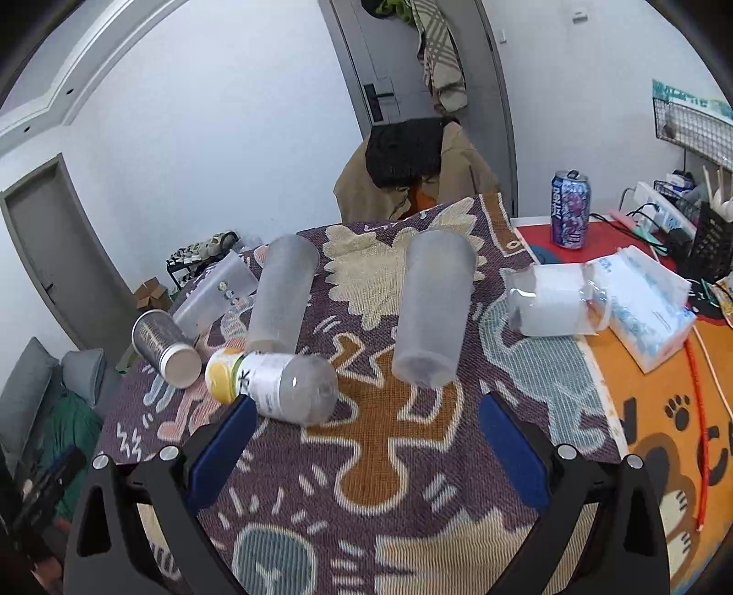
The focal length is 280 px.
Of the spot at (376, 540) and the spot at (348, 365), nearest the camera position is the spot at (376, 540).
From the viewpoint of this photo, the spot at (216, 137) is 1.349 metres away.
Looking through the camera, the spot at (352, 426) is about 0.236 metres away.
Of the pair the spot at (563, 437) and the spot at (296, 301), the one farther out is the spot at (296, 301).
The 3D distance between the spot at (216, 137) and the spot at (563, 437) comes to 2.034 metres.
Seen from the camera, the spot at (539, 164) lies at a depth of 1.107 metres.
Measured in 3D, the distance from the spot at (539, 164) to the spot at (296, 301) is 1.460 metres.
